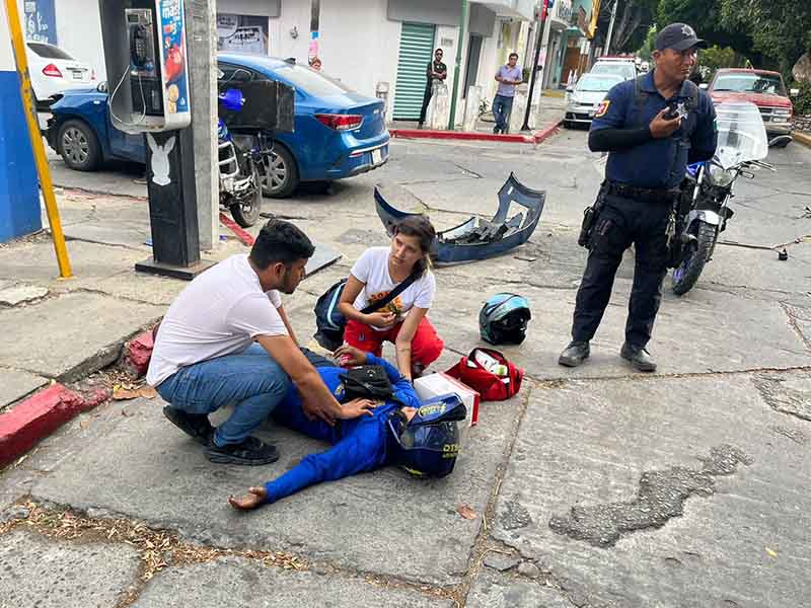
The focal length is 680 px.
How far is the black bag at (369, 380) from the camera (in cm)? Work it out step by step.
Opposite edges: (341, 383), (391, 383)
True span ≈ 22.7 cm
Span in pixels = 391 - 341 = 50 px
Depth = focal length · true span / span in pixels = 680 · 22.7 / 50 = 308.7 cm
